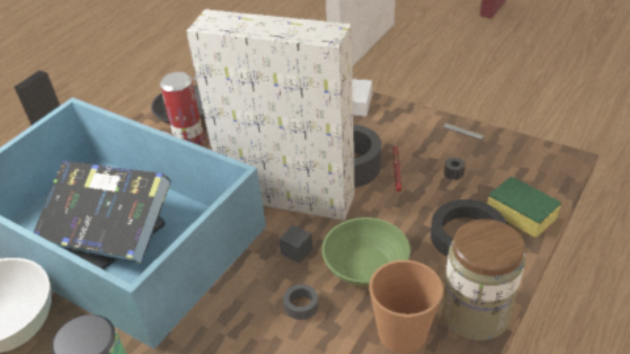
Please give distance of the bowl at x=362, y=248 from the cup at x=404, y=296.
13.2 cm
Which one's nearer, the cup at x=404, y=296 or the spot at pixel x=629, y=285?
the cup at x=404, y=296
So how far is the box at x=281, y=104 from the spot at pixel x=135, y=135?
27.8 cm
